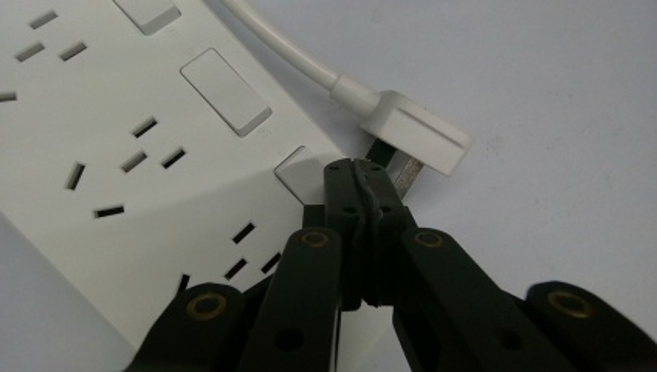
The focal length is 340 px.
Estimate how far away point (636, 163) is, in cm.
18.1
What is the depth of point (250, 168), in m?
0.109
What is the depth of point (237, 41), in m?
0.115
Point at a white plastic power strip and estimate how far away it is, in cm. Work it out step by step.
Pixel: (146, 197)
Endpoints: (28, 237), (236, 42)
Apparent span = √((236 - 28)² + (237 - 42)²) = 285 px
Real span ≈ 8.5 cm
Depth = focal length × real span / apparent span = 340 × 8.5 / 285 = 10.1 cm
